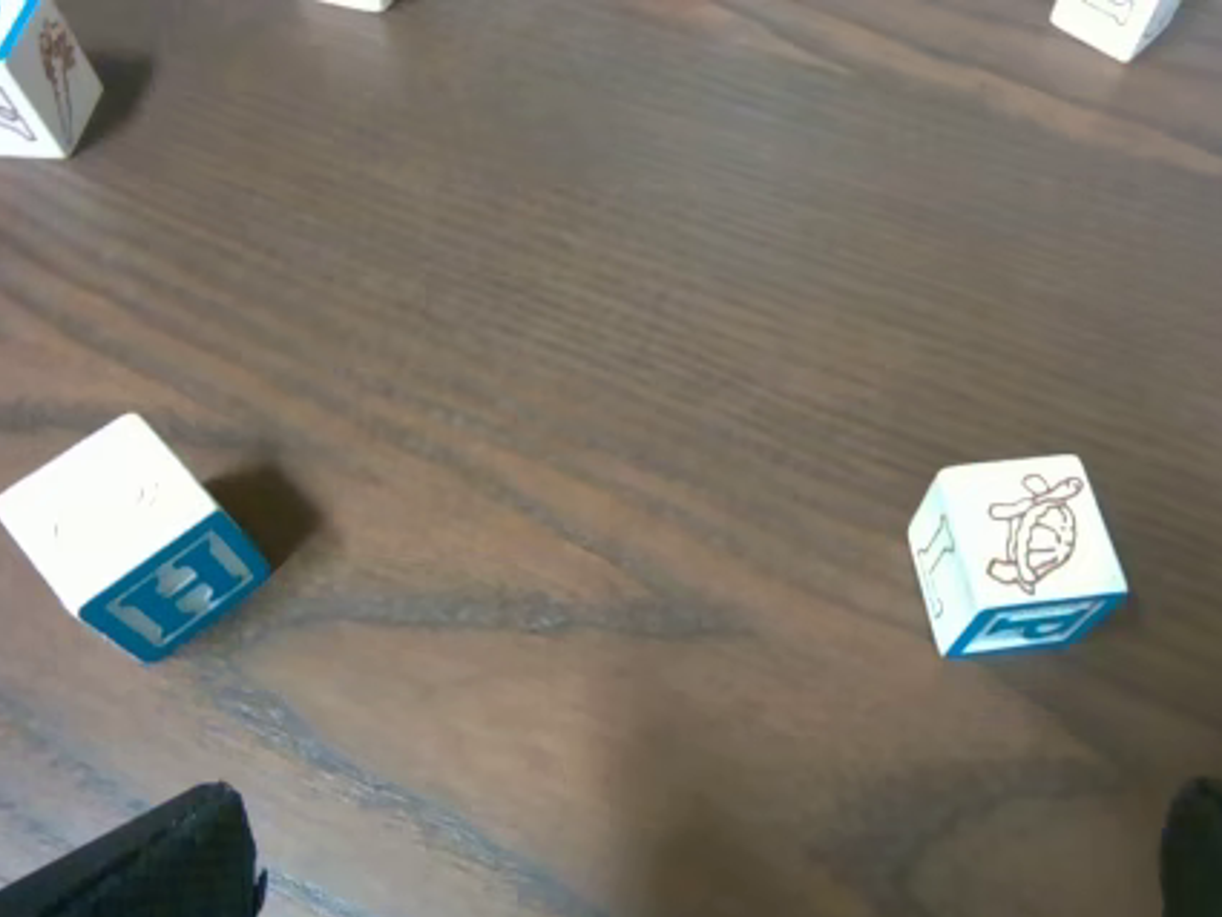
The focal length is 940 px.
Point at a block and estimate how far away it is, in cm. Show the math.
Pixel: (148, 561)
Opposite edges: (63, 453), (199, 628)
Size in the image = √((199 - 63)² + (628 - 453)²) = 222 px
Physical size ≈ 4.1 cm
Depth = focal length × physical size / size in the image = 940 × 4.1 / 222 = 17.4 cm
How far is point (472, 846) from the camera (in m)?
0.174
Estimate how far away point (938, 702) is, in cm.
19.0
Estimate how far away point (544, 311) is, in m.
0.232
